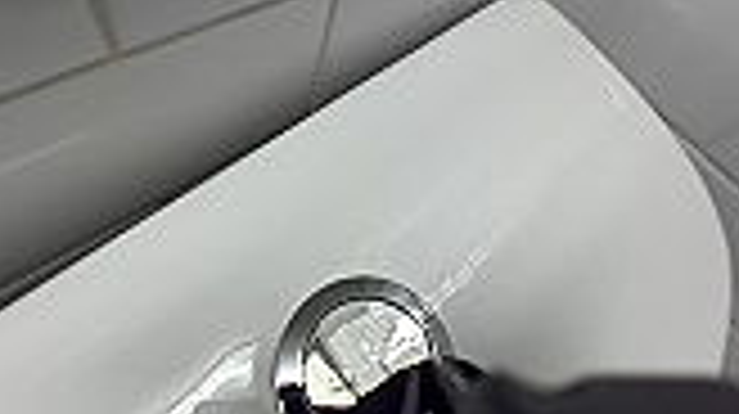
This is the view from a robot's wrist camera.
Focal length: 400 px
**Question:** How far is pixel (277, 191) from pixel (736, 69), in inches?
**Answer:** Approx. 11.2 in

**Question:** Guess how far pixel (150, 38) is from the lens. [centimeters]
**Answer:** Approx. 12.4 cm

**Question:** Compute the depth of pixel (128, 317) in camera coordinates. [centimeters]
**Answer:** Approx. 15.2 cm

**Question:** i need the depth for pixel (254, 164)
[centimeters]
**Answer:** Approx. 18.6 cm

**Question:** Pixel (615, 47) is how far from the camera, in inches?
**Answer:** Approx. 11.6 in

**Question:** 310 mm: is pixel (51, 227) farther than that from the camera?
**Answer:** No

